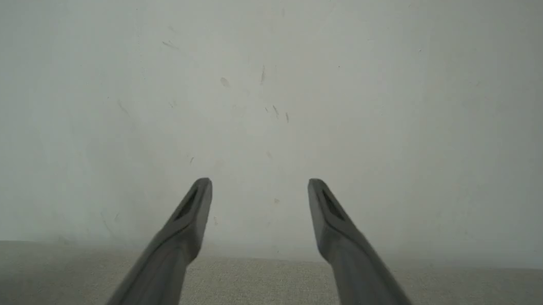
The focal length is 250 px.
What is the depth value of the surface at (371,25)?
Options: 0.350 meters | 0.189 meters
0.350 meters

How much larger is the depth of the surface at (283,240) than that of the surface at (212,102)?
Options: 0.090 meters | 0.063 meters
0.063 meters

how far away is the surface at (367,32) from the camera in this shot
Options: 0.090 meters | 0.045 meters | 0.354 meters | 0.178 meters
0.354 meters

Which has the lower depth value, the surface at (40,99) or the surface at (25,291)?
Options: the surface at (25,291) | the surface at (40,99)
the surface at (25,291)

